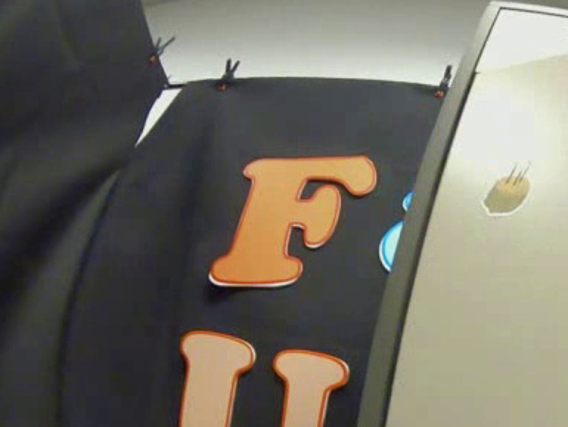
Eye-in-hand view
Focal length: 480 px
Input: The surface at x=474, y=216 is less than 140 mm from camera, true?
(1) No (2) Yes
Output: 1
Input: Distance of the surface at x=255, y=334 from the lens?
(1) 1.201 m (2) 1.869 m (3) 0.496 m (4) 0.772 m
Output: 4
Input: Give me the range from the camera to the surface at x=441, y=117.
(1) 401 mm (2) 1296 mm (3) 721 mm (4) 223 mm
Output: 1
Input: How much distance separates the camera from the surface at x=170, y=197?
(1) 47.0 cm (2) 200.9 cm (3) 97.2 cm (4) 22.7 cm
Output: 3
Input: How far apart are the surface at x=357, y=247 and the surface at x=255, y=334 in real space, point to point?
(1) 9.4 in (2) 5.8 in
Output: 1
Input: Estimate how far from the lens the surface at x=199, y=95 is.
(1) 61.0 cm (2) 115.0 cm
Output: 2
